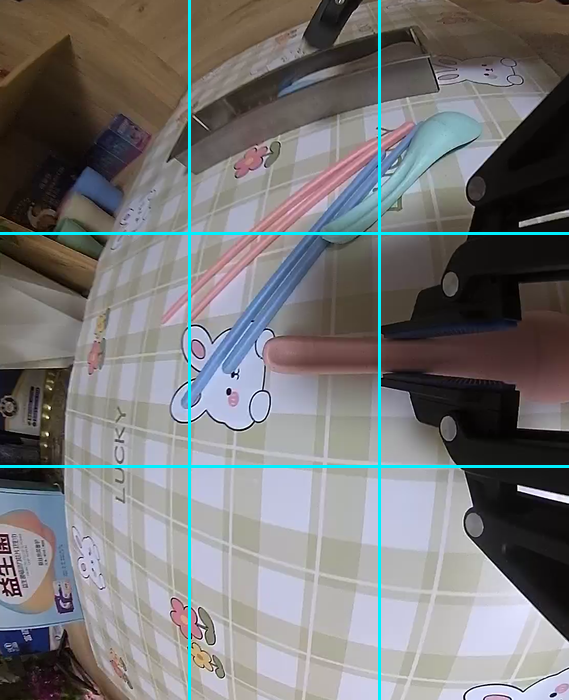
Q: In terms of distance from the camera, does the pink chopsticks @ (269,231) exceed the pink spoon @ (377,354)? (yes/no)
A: Yes
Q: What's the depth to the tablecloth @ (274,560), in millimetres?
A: 154
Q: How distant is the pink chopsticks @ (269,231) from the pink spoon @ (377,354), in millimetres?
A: 135
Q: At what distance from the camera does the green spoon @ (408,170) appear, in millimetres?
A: 166
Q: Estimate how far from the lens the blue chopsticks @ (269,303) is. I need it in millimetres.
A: 195
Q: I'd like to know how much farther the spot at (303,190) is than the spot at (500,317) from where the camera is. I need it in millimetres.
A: 147
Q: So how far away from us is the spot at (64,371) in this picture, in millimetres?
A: 457
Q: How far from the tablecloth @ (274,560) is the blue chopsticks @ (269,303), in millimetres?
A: 156
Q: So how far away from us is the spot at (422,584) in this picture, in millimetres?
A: 110
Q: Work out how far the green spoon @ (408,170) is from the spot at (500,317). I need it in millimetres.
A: 152
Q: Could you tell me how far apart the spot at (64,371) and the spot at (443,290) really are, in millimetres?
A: 577
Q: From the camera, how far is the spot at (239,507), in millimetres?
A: 176
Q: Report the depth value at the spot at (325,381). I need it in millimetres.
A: 167
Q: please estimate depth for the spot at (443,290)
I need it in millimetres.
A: 78
